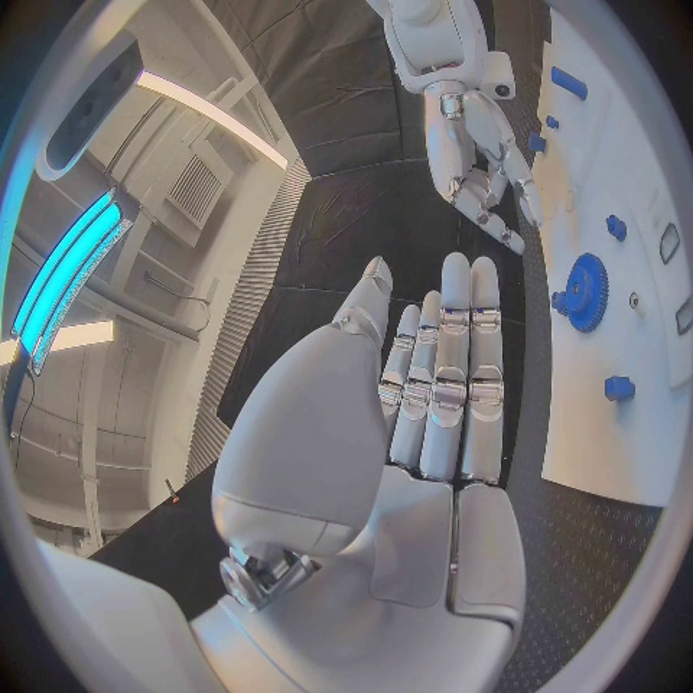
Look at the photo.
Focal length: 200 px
Question: The surface at [285, 280] or the surface at [234, 155], which one's closer?
Answer: The surface at [285, 280]

Question: depth from camera for the surface at [194, 446]
(Unit: mm) Roughly is fine. Don't use digits.
Answer: One thousand one hundred twenty-three millimetres

Question: How far does the surface at [263, 262] sit from the surface at [285, 280]? (Unit: mm) Roughly is fine. Don't use digits.
Answer: Three hundred fifty millimetres

